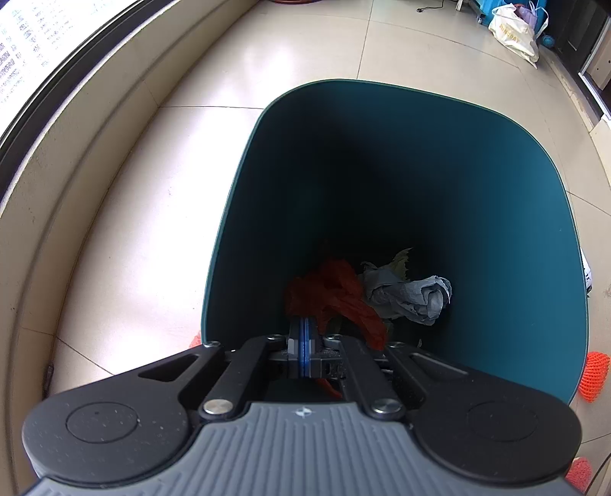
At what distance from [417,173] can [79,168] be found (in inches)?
23.44

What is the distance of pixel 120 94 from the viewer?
0.449 m

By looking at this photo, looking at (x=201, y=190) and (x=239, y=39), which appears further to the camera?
(x=239, y=39)

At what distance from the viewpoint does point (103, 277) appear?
419 mm

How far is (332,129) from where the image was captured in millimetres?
207

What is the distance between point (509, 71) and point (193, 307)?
1144 mm

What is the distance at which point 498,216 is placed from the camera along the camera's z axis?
0.709ft

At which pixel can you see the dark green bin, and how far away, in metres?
[515, 228], 0.200 metres

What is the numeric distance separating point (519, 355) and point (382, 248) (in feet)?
0.752

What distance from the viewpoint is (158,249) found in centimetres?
43.1

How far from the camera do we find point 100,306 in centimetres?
40.0

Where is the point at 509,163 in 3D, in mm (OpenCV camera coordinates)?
(163, -77, 179)

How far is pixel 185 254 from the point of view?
16.76 inches

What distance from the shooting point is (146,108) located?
0.539 m

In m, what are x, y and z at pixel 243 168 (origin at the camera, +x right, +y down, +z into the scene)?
(-0.034, -0.047, 0.143)

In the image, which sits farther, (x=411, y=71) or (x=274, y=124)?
(x=411, y=71)

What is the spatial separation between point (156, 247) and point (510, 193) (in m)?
0.489

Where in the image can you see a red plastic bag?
(336,293)

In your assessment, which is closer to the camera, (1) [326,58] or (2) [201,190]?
(2) [201,190]
